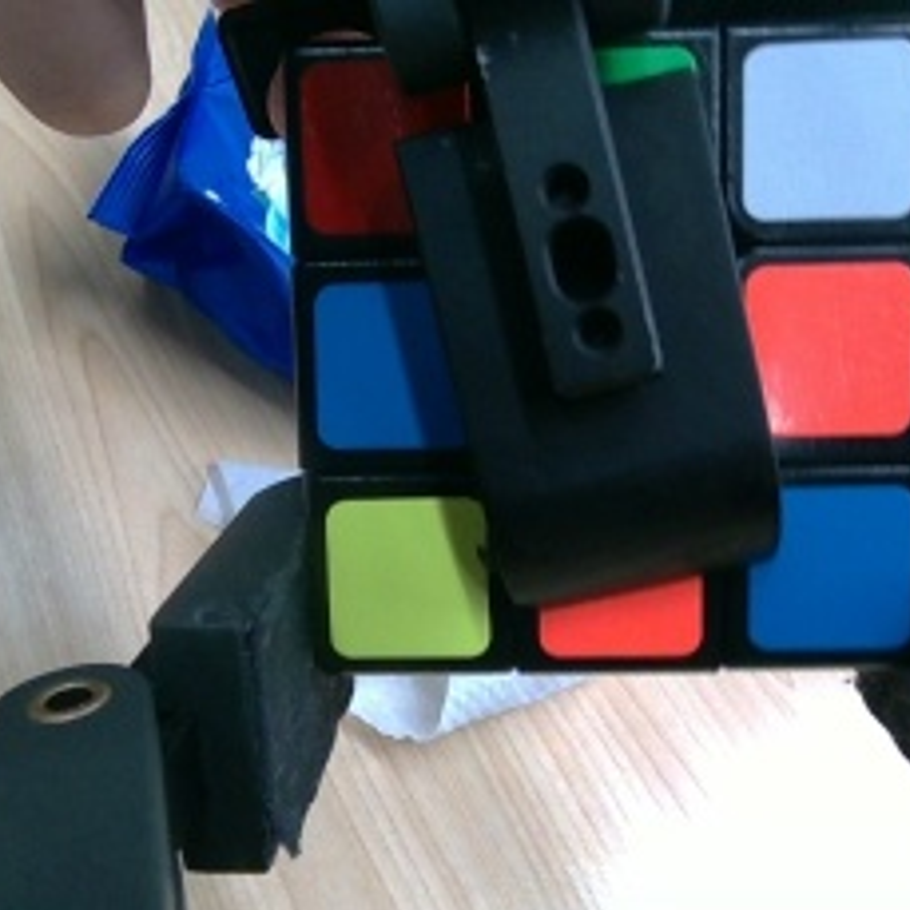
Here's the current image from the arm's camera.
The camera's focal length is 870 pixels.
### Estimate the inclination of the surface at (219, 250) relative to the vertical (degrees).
~5°

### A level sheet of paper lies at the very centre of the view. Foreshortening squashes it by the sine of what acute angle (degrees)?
~32°

